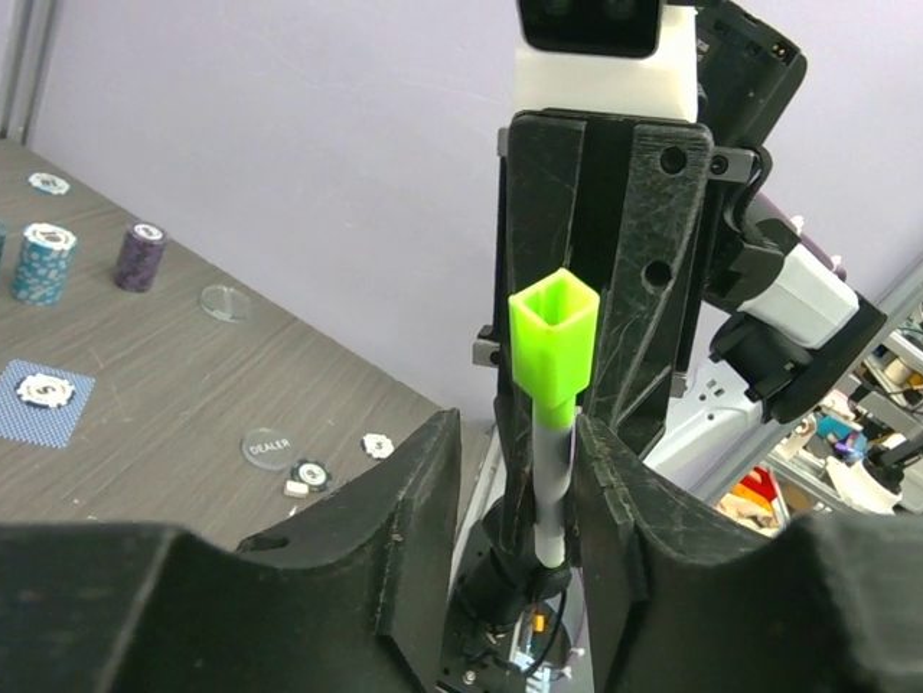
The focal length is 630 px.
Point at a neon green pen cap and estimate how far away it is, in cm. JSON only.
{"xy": [553, 309], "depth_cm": 12.1}
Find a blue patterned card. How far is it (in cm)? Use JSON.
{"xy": [9, 419], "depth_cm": 48.7}
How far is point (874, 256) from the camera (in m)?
0.71
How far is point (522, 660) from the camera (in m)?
0.58
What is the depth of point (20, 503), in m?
0.45
